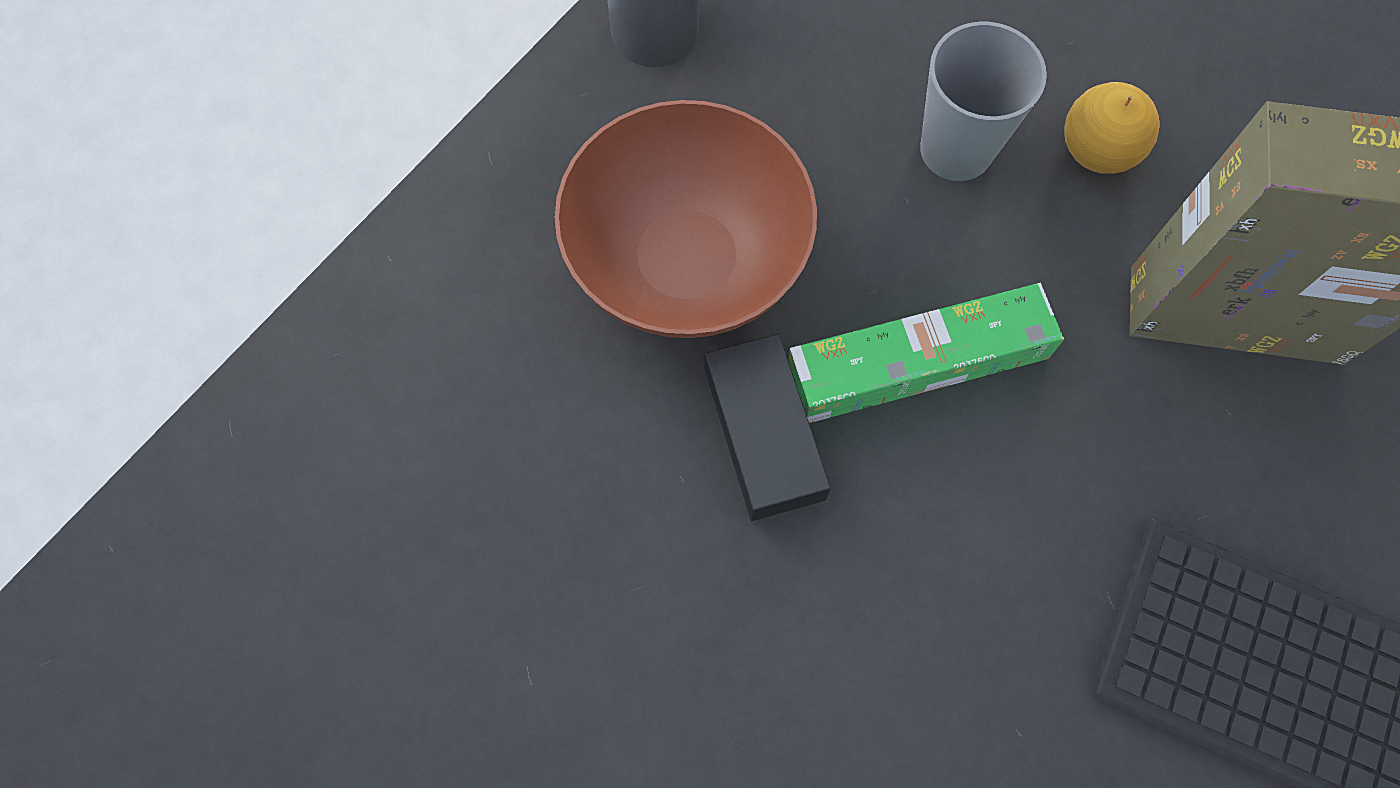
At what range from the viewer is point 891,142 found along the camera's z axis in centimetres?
90.9

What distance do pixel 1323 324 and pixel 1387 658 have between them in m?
0.227

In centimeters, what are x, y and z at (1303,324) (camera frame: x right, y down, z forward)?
(41.9, -4.8, 79.6)

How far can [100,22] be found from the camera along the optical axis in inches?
81.79

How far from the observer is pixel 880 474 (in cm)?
81.9

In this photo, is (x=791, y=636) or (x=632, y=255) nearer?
(x=791, y=636)

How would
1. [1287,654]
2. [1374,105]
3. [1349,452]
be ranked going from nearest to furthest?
[1287,654]
[1349,452]
[1374,105]

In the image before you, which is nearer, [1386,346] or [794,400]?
[794,400]

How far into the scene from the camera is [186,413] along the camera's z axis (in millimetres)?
832

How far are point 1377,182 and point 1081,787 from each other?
1.351 feet

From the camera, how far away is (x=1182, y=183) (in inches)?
35.34

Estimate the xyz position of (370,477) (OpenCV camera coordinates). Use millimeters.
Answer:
(-235, 59, 817)

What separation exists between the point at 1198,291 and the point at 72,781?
0.812 meters

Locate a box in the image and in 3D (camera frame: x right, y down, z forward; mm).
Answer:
(924, 352), at (158, -29, 808)

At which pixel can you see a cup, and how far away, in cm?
(979, 86), 87.6 cm

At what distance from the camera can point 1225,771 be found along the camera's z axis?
0.752 m

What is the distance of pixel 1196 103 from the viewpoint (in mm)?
922

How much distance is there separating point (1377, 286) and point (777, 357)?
38.8 cm

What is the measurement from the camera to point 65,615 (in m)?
0.784
